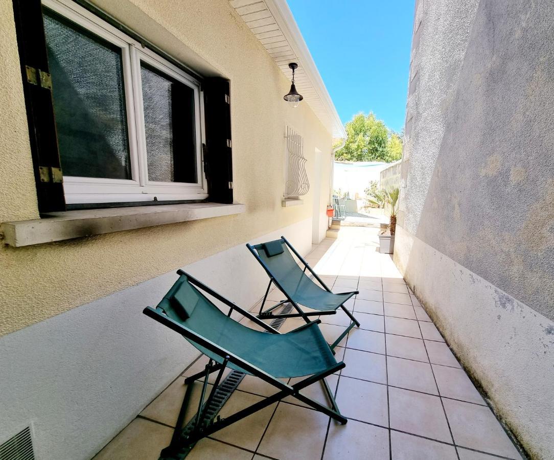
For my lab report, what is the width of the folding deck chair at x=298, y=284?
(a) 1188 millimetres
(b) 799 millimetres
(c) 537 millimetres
(c)
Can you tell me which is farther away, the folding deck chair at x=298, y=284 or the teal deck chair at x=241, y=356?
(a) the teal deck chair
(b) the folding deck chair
(b)
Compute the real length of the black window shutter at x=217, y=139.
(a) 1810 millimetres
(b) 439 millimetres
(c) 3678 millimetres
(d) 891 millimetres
(d)
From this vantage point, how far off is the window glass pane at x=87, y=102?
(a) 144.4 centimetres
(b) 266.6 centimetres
(a)
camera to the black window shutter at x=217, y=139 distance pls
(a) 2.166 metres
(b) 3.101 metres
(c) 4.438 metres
(a)
